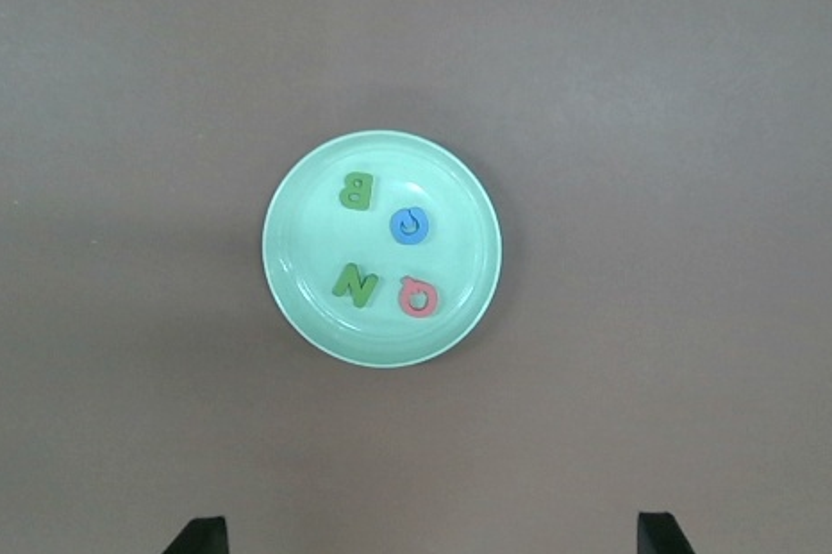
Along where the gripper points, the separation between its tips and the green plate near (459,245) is 17.2 inches.
